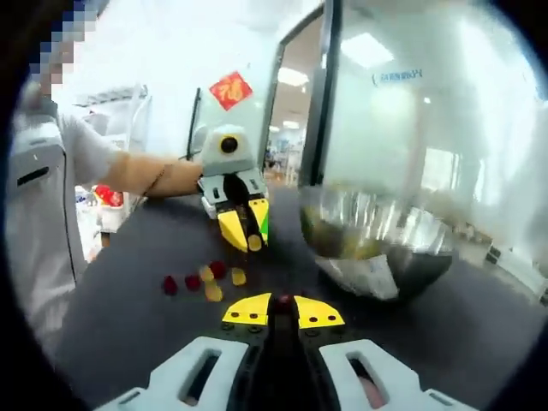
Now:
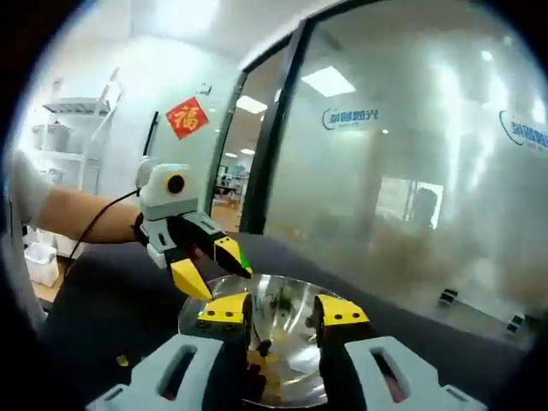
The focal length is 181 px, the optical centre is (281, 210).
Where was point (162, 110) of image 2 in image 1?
[204, 86]
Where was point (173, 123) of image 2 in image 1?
[218, 96]
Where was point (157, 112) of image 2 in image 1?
[199, 88]
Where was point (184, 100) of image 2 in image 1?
[226, 74]
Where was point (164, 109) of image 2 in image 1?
[206, 85]
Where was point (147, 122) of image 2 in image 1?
[190, 98]
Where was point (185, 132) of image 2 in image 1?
[231, 103]
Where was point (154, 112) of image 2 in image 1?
[196, 89]
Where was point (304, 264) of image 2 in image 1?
hidden
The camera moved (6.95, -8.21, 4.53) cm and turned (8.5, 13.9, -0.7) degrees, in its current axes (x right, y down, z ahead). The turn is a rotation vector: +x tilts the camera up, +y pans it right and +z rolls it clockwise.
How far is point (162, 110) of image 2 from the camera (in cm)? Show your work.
Same point in image 1: (204, 86)
Lens distortion: too large to triangulate
Depth ≈ 129.9 cm
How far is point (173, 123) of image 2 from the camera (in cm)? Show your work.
Same point in image 1: (218, 96)
Lens distortion: too large to triangulate
Depth ≈ 138.6 cm
